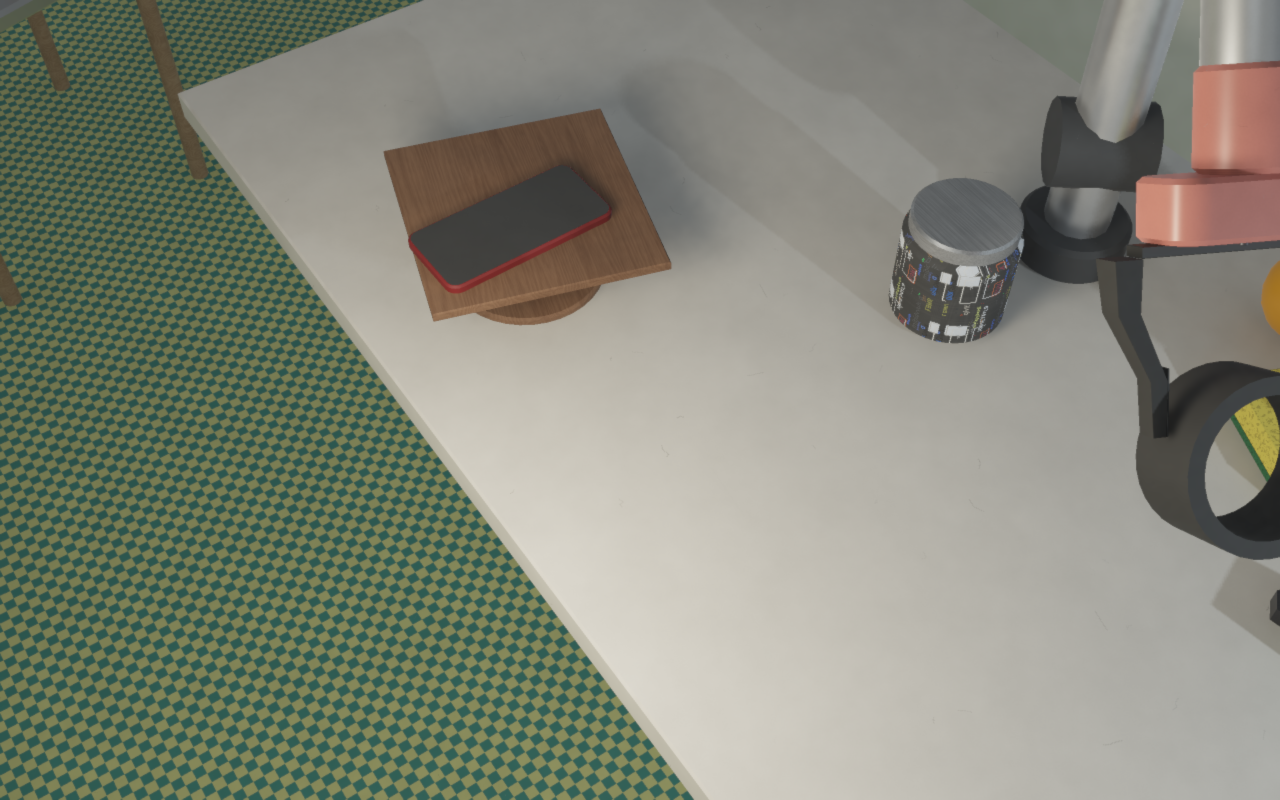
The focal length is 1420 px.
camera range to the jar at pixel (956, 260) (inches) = 40
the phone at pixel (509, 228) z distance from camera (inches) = 41
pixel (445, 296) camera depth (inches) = 40
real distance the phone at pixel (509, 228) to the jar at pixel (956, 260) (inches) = 13
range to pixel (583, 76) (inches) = 51
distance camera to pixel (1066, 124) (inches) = 41
